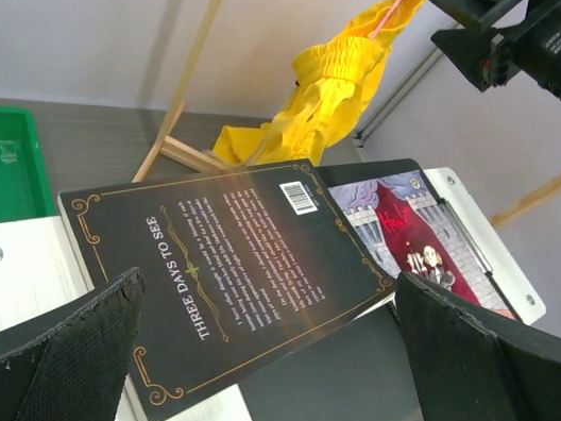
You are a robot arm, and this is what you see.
Input: Which way is the book at (231, 278) from the gripper, left or right?
Output: Left
Input: Approach-axis distance from fingertips to the book at (231, 278), please. (Unit: inches)
Output: 2.6 inches
